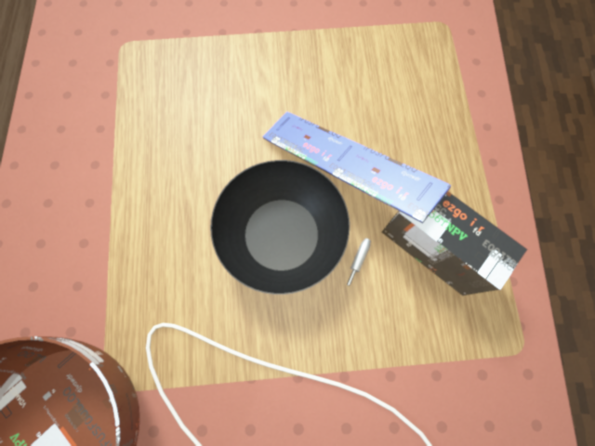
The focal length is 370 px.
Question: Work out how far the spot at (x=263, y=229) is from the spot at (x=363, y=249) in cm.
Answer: 11.0

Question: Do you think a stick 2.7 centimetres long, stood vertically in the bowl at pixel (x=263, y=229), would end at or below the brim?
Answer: yep

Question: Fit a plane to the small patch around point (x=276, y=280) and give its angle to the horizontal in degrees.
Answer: 50

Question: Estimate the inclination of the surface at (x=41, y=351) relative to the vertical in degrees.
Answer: 21

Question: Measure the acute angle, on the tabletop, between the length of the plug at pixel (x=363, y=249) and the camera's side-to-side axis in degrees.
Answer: 65

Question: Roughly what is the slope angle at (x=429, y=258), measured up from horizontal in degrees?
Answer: 90

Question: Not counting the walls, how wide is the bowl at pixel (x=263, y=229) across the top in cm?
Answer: 13.4

